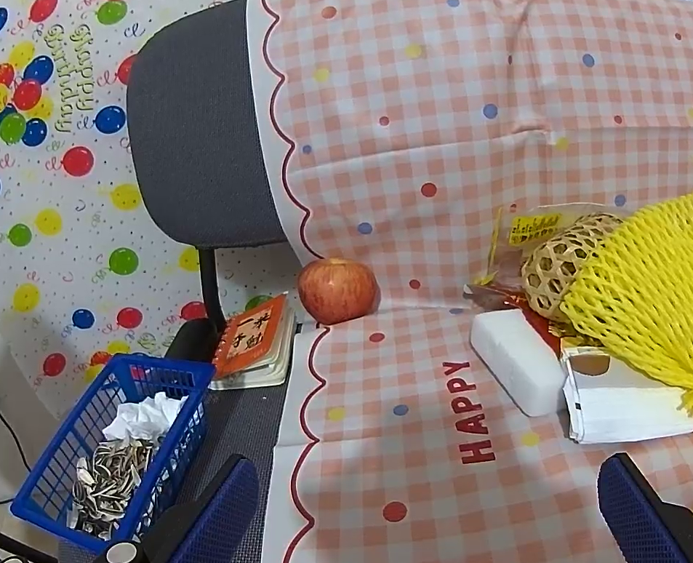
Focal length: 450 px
Q1. Determine whether point (280, 488) is positioned at a distance of less than 20 in from the camera.
A1. Yes.

Q2. the depth at point (377, 221)?
A2. The distance from the camera to point (377, 221) comes out to 18.1 in.

Q3. Report the depth value at point (251, 438).
A3. The z-distance from the camera to point (251, 438) is 13.4 in.

Q4. From the camera's point of view, is point (155, 404) more than 20 in away?
A4. No.

